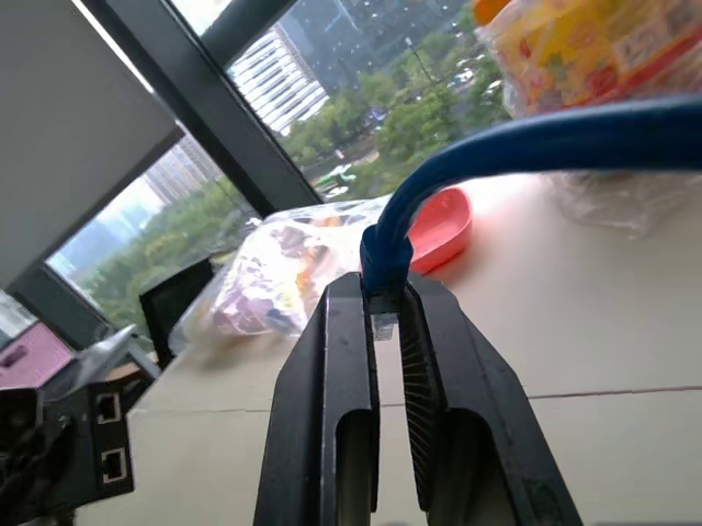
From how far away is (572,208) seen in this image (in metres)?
0.39

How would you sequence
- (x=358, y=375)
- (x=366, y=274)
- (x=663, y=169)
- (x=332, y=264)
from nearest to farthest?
(x=663, y=169)
(x=358, y=375)
(x=366, y=274)
(x=332, y=264)

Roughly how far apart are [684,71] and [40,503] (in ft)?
1.69

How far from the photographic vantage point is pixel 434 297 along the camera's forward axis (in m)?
0.08

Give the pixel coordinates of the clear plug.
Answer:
[384,321]

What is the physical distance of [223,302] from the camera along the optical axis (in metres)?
0.62

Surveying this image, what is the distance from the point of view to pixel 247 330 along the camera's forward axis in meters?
0.61

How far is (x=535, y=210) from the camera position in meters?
0.44

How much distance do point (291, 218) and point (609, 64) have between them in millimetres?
441

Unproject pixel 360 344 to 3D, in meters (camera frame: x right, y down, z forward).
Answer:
(0.002, 0.013, 0.070)

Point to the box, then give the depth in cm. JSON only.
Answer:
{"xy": [94, 445], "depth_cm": 21.0}

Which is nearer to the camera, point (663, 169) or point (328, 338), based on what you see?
point (663, 169)

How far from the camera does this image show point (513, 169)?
0.06 metres

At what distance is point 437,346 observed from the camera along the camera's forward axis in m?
0.07

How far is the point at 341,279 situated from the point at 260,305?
49.3 centimetres

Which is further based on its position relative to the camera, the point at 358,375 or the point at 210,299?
the point at 210,299

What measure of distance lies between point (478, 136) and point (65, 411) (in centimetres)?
25.3

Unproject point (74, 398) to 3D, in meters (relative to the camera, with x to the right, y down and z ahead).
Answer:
(-0.143, 0.071, 0.225)

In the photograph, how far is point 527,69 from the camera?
0.36 meters
